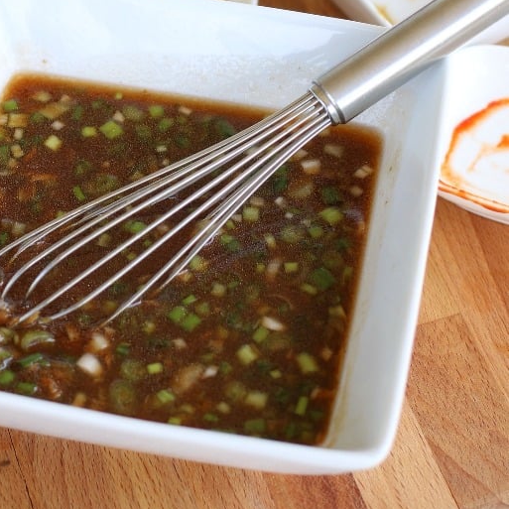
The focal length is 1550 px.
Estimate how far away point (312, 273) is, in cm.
43.8
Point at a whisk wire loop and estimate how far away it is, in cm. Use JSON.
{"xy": [190, 207], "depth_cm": 45.2}
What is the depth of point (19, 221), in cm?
44.8
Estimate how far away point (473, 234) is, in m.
0.490
